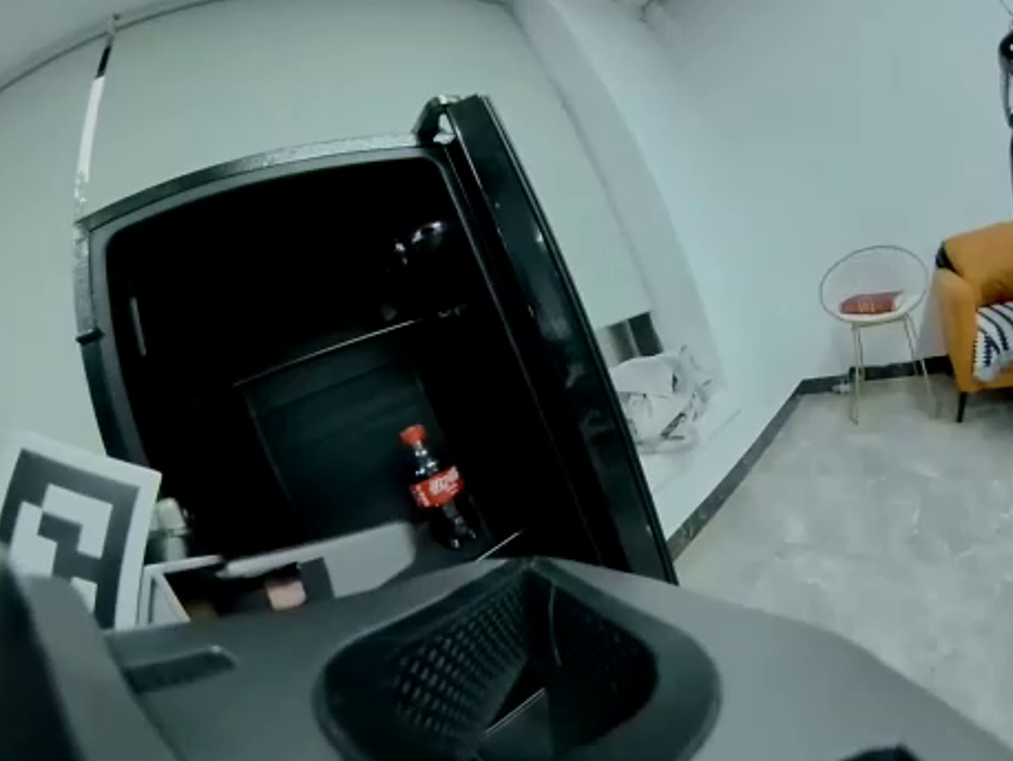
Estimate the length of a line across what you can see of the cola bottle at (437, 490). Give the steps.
Real size: about 15.9 cm
Opposite edges: (416, 426), (457, 548)
Apparent size = sqrt((457 - 416)^2 + (548 - 426)^2) = 129 px
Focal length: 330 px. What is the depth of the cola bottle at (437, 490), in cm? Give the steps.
Depth = focal length * real size / apparent size = 330 * 15.9 / 129 = 40.7 cm
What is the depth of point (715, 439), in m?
1.14
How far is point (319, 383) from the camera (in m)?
0.49
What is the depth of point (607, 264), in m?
1.21
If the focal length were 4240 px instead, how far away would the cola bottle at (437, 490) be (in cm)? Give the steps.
Depth = focal length * real size / apparent size = 4240 * 15.9 / 129 = 522.6 cm
